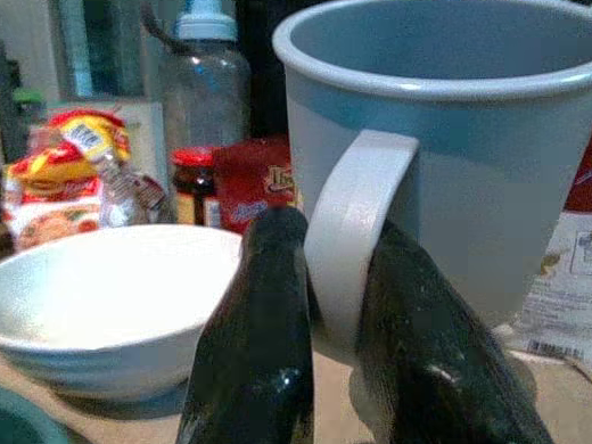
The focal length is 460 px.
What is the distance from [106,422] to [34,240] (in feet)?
0.663

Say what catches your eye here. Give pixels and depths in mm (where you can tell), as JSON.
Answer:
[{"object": "clear bottle", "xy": [199, 76]}, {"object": "grey-blue ceramic mug", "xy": [458, 146], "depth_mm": 94}]

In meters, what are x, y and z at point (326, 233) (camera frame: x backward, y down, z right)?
(-0.077, 0.002, 0.005)

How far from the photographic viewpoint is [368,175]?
0.082 m

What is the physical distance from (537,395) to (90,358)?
0.720 ft

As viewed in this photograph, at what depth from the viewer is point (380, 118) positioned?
9.4cm

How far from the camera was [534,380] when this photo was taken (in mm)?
258

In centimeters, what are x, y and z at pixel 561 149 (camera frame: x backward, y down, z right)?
(-10.3, -1.6, 5.9)

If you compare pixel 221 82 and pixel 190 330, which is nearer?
pixel 190 330

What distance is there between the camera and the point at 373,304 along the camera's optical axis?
0.071 meters

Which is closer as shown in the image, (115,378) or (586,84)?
(586,84)

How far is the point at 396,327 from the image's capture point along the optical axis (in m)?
0.063

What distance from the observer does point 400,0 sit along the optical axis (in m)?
0.155

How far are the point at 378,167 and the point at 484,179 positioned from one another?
0.100 feet

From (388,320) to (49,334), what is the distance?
0.832ft

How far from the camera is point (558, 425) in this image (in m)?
0.227

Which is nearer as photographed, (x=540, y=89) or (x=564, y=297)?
(x=540, y=89)

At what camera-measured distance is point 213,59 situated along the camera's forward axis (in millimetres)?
426
